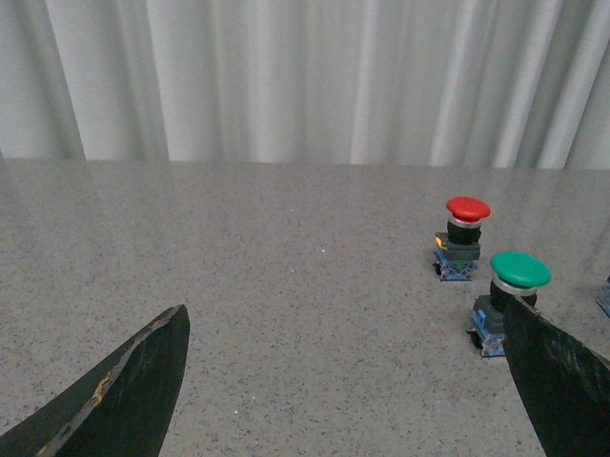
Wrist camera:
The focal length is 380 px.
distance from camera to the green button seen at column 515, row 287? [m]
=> about 0.260 m
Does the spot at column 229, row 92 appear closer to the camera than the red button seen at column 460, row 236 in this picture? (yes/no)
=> no
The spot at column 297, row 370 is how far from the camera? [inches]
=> about 10.9 in
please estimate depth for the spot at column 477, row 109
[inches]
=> about 25.1 in
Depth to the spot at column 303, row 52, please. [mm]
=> about 606 mm
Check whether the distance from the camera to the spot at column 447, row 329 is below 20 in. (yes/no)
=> yes
